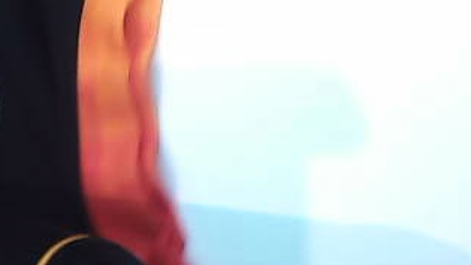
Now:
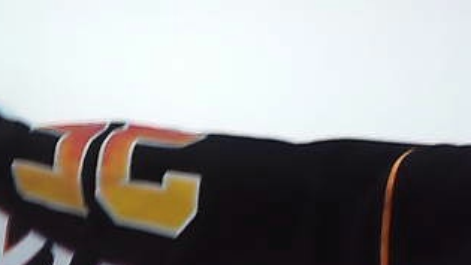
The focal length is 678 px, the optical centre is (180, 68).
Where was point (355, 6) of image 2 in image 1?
out of view
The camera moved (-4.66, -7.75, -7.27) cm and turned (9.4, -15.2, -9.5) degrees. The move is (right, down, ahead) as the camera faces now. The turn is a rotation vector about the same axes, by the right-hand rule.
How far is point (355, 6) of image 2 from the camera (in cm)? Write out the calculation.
In image 1: out of view, so can't triangulate
Depth by eye ≈ 38.7 cm
